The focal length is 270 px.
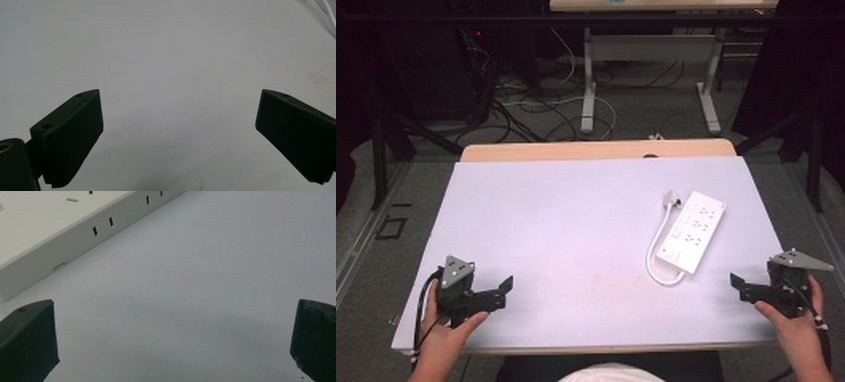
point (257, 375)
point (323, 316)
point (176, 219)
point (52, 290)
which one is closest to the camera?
point (323, 316)

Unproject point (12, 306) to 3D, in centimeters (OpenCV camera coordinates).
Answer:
(-9.1, 1.2, 14.9)

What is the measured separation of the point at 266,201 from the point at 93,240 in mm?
128

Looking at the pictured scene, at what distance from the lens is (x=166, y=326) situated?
0.468 ft

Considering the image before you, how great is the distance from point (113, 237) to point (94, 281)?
0.125ft

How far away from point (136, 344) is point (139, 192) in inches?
3.90

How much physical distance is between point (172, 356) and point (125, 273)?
0.06m

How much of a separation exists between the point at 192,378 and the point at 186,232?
0.323 feet

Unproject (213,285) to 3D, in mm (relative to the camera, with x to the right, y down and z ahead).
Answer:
(26, -1, 158)

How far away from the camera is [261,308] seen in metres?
0.15

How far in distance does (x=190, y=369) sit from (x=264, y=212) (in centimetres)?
12.6

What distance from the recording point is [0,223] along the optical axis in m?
0.15

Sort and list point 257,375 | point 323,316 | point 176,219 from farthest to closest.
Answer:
point 176,219, point 257,375, point 323,316

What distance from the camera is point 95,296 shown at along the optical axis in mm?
153

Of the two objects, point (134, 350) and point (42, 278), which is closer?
point (134, 350)

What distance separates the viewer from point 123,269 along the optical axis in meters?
0.17

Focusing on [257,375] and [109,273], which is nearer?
[257,375]

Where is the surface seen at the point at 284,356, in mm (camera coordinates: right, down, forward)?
(57, 34, 134)

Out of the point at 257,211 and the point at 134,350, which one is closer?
the point at 134,350

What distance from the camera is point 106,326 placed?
14.2 cm

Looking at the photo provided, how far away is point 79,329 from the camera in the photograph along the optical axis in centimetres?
14.1

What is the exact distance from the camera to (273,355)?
134 mm

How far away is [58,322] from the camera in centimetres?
14.3
